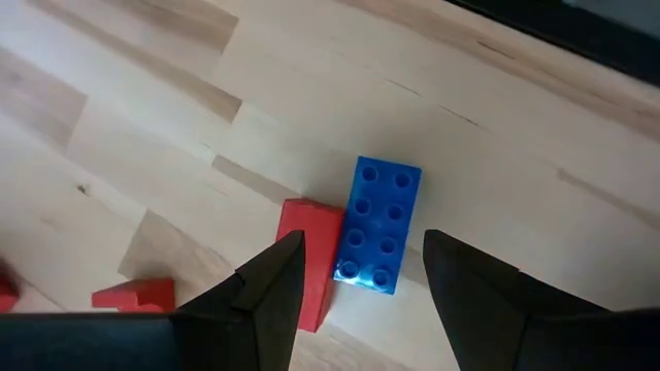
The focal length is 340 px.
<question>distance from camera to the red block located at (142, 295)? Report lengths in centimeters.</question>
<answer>Approximately 18.3 centimeters</answer>
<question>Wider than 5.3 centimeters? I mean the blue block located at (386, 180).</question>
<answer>No</answer>
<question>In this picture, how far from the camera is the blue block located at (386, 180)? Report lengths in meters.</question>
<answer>Approximately 0.166 meters</answer>
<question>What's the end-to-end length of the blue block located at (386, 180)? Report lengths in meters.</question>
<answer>Approximately 0.063 meters</answer>
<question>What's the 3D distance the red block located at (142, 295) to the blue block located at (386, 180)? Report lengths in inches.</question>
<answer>Approximately 5.8 inches</answer>
